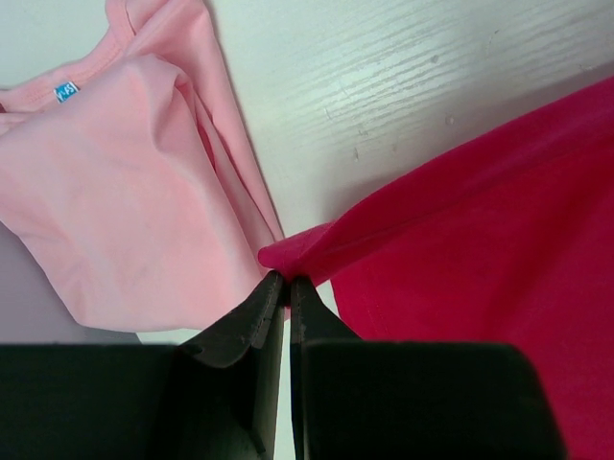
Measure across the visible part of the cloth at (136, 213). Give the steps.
Actual size: about 20.3 cm
Edges: (85, 57), (174, 328)
Size in the image = sqrt((174 - 85)^2 + (328 - 57)^2) = 285 px
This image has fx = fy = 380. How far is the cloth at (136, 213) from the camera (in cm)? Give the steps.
Distance from the camera = focal length * actual size / size in the image = 380 * 20.3 / 285 = 27.1 cm
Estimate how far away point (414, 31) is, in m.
0.175
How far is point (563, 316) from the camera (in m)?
0.195
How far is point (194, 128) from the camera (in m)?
0.215
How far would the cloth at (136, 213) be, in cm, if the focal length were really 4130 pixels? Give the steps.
Distance from the camera = focal length * actual size / size in the image = 4130 * 20.3 / 285 = 294.2 cm
